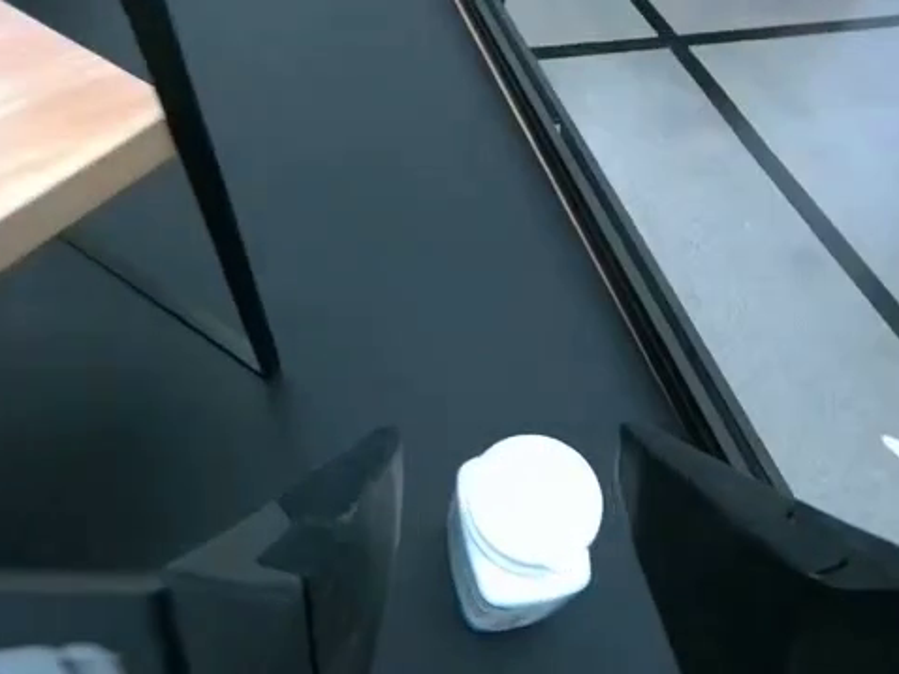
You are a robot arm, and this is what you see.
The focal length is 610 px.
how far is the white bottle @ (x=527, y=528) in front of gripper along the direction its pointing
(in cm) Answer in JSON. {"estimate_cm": 4.4}
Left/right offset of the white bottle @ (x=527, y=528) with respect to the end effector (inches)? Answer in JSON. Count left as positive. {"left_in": -0.4}
